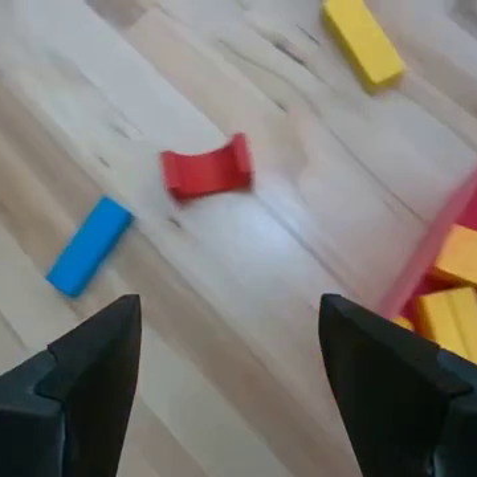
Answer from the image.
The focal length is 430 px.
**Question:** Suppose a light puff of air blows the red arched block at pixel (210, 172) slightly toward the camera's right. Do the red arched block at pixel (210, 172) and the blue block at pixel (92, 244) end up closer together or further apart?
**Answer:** further apart

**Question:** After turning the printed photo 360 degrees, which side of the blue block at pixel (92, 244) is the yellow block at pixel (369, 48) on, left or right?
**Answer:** right

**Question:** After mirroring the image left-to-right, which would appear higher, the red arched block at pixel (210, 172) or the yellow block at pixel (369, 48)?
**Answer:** the yellow block

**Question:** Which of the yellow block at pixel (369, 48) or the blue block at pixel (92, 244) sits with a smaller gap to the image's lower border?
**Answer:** the blue block

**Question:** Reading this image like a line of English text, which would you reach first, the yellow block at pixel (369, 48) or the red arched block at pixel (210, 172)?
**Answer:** the red arched block

